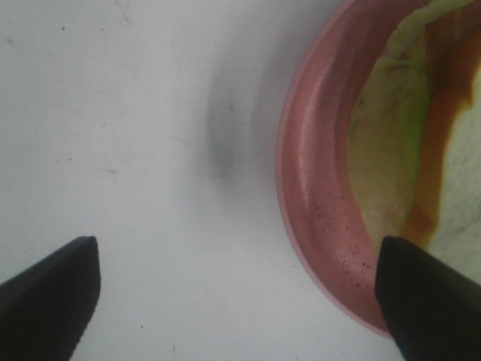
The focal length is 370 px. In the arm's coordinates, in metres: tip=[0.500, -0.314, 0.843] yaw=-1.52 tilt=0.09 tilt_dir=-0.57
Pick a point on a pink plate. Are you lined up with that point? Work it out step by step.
Pink plate: pixel (321, 216)
Where the gripper would land: (229, 175)
Gap right in the image ~ 0.049 m
Gap up in the image ~ -0.020 m
Image right, in the arm's axes = (cos(yaw), sin(yaw)) = (cos(-1.52), sin(-1.52)) = (0.051, -0.999)
Image up, in the arm's axes = (-sin(yaw), cos(yaw)) = (0.999, 0.051)
Move = gap right * image right + gap up * image up = 0.049 * (0.051, -0.999) + (-0.020) * (0.999, 0.051) = (-0.017, -0.050) m
Goal = tip + move = (0.500, -0.314) + (-0.017, -0.050) = (0.483, -0.364) m
Distance to move = sqrt((-0.017)**2 + (-0.050)**2) = 0.053 m
Lined up (within 0.02 m)? 0.053 >= 0.02, so no
